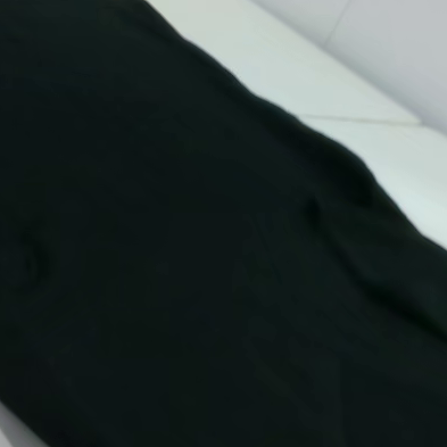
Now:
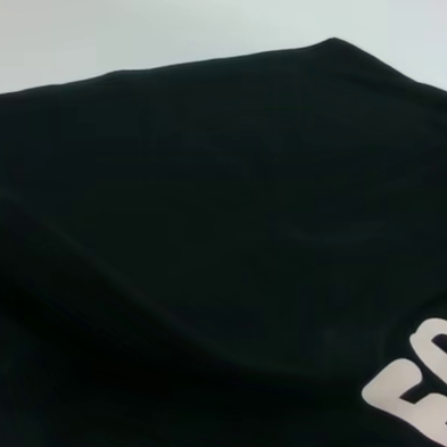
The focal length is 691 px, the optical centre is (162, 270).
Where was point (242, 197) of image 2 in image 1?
[95, 103]
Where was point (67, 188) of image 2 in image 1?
out of view
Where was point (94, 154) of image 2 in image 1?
out of view
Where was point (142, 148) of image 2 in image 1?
[24, 50]
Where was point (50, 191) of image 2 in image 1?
out of view
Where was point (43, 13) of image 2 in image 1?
out of view
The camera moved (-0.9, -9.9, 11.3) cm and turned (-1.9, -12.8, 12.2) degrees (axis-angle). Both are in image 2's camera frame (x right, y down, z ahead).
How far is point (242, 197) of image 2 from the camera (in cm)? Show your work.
In image 1: (95, 103)
Lens distortion: small
Corrected for the turn = (95, 103) rotated by (1.9, 12.8, -12.2) degrees = (212, 81)
Disparity in y = 81 - 197 = -116 px
Pixels from centre = 81 - 270 = -189 px
Depth = (focal length * move down - pixels from centre * move ahead) / disparity = (691 * (-9.9) - (-189) * 11.3) / (-116) = (-6840.9 - (-2135.7)) / (-116) = -4705.2 / (-116) = 40.6 cm
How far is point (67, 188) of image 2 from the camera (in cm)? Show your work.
In image 1: out of view, so can't triangulate
Depth ≈ 39.2 cm
